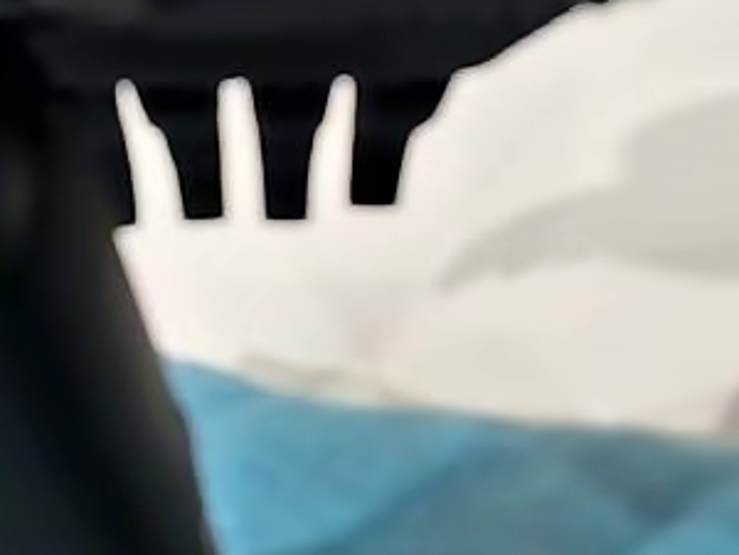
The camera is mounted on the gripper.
Along the camera's viewing axis, the spot at [139, 534] is 6.8 cm out.
The Euclidean distance from the spot at [530, 297] to the spot at [365, 23] measures 24.3 cm.
Seen from the camera, the spot at [530, 297] lies further off than the spot at [99, 72] by about 23.2 cm.
Behind the spot at [365, 23], at a greater camera distance, sits the spot at [535, 477], by 8.6 cm.
For the spot at [156, 107] versus the spot at [523, 472], closer to the camera is the spot at [156, 107].
